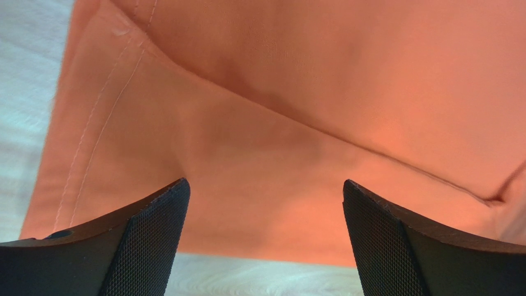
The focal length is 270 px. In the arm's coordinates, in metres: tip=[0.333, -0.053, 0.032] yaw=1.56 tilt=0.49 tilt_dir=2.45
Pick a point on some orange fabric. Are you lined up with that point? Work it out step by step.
Orange fabric: pixel (269, 99)
Spot straight below the gripper: (253, 163)
Error right in the image ≈ 0.010 m
Error up in the image ≈ 0.041 m
Image right, in the arm's axes = (cos(yaw), sin(yaw)) = (cos(1.56), sin(1.56)) = (0.011, 1.000)
Image up, in the arm's axes = (-sin(yaw), cos(yaw)) = (-1.000, 0.011)
Move = error right * image right + error up * image up = 0.010 * (0.011, 1.000) + 0.041 * (-1.000, 0.011) = (-0.041, 0.010) m
New position = tip + move = (0.333, -0.053) + (-0.041, 0.010) = (0.292, -0.043) m
Distance to move = sqrt((-0.041)^2 + 0.010^2) = 0.042 m
Lined up (within 0.02 m)? 0.042 >= 0.02, so no
